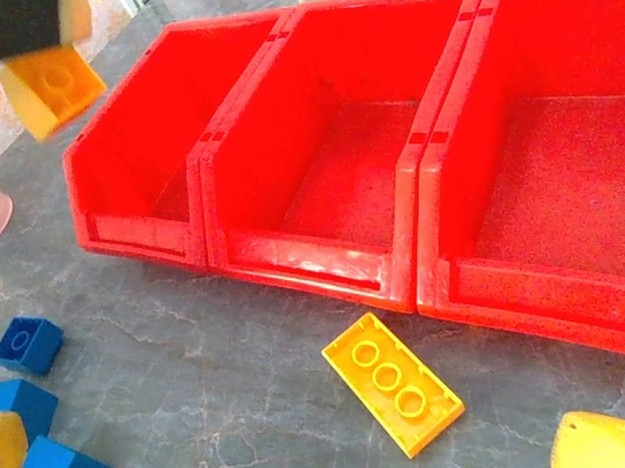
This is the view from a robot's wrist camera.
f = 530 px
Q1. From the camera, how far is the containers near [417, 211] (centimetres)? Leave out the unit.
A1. 22.4

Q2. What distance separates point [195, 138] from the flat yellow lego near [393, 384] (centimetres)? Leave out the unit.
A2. 27.5

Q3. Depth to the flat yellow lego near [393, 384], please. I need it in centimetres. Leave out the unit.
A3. 23.7

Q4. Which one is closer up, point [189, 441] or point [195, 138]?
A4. point [189, 441]

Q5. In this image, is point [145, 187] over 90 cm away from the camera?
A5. No.

